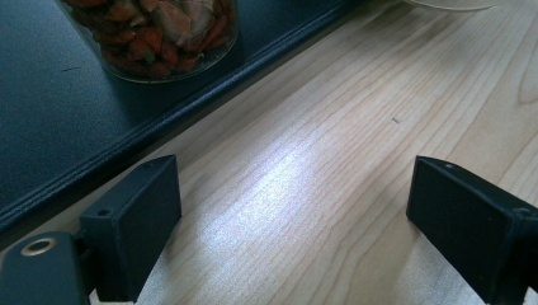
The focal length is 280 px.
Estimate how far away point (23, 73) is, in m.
0.121
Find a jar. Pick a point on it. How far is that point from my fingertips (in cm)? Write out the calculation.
Where the fingertips would meet: at (292, 170), depth: about 11.4 cm
Jar: at (157, 41), depth: about 9.8 cm
Ahead = object depth - fingertip depth = 9.8 - 11.4 = -1.6 cm
Right of the fingertips: about -5.0 cm
Down from the fingertips: about -4.7 cm
Straight-line distance = sqrt(ahead^2 + right^2 + down^2) = sqrt((-1.6)^2 + (-5.0)^2 + (-4.7)^2) = 7.0 cm
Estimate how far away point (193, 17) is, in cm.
9.3
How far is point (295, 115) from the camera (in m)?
0.121
